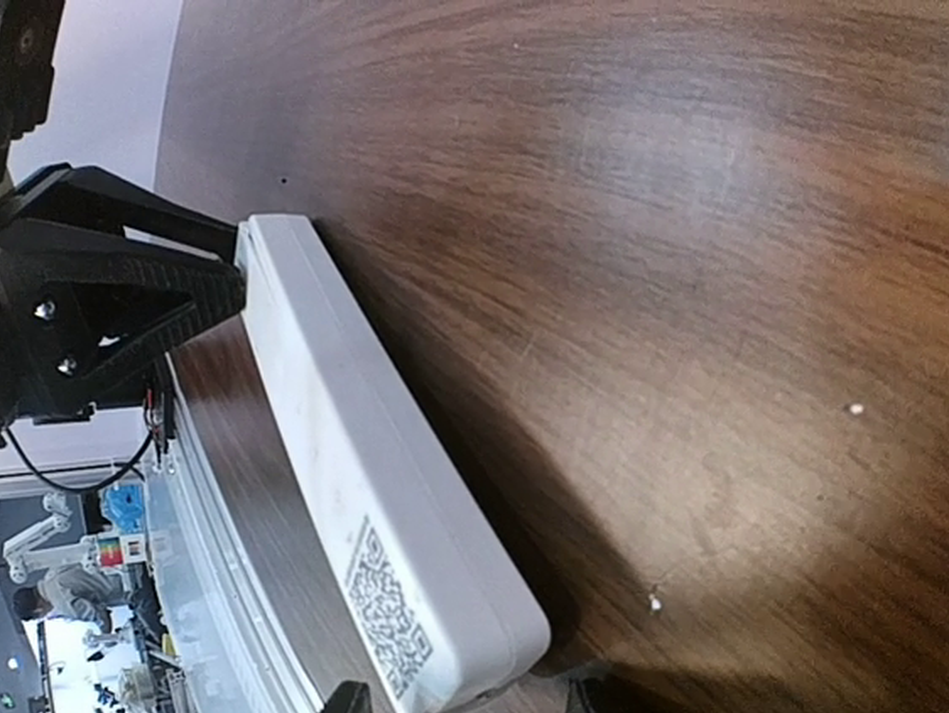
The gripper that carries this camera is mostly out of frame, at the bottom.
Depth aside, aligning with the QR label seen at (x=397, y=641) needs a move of 0.013 m to the left and 0.011 m up.
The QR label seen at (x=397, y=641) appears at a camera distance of 0.094 m.
